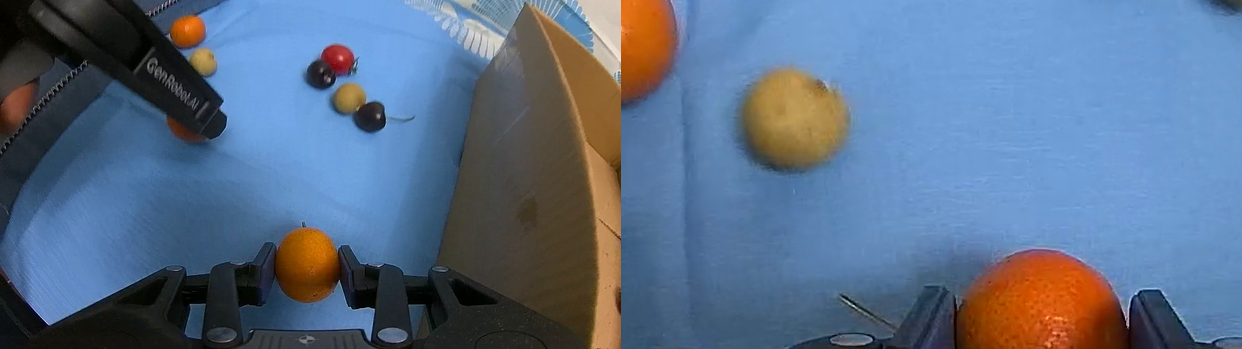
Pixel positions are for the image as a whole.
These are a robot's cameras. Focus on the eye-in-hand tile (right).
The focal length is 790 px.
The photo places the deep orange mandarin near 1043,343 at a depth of 13.7 centimeters.
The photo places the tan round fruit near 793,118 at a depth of 19.1 centimeters.
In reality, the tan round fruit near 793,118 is 2.9 centimeters wide.
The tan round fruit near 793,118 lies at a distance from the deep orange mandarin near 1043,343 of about 9.2 centimeters.
